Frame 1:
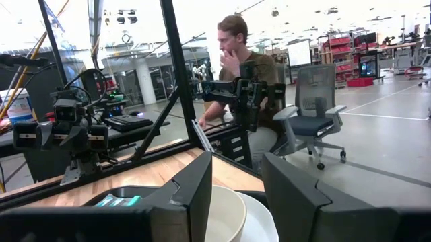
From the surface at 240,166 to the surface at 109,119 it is 82.3 centimeters.
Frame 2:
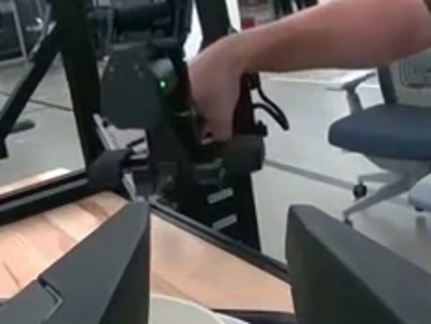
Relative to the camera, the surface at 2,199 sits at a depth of 77.4 centimeters.
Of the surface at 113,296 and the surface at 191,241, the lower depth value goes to the surface at 113,296.
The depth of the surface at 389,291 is 7.4 centimeters.
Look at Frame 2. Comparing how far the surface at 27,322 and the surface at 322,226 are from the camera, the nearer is the surface at 27,322.
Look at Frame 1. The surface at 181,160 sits 71.0 centimeters from the camera.
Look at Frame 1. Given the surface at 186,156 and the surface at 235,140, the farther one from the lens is the surface at 235,140.
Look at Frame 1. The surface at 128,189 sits 53.5 centimeters from the camera.
